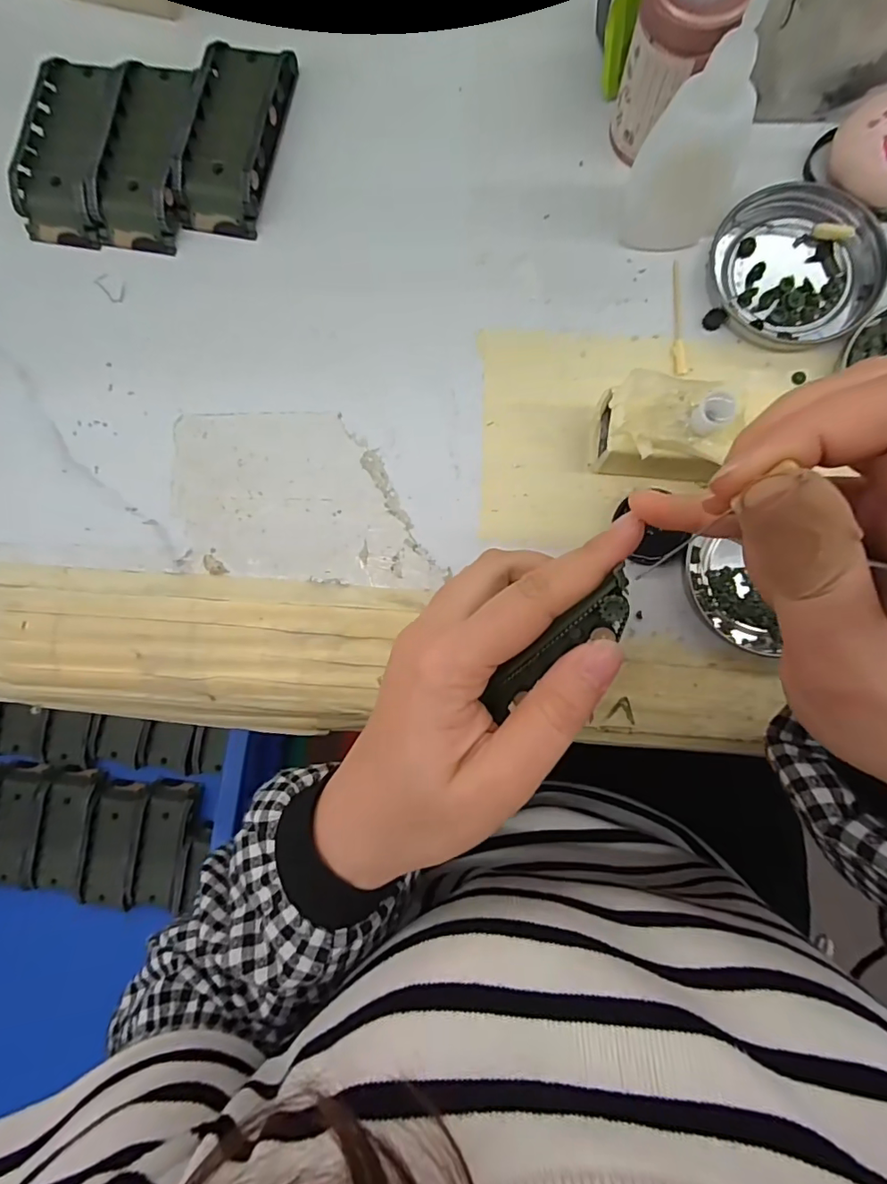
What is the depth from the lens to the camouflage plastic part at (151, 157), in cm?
27.2
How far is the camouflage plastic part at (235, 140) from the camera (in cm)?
26.8
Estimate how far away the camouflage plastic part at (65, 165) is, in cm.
27.6
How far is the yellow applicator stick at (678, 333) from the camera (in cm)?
25.2
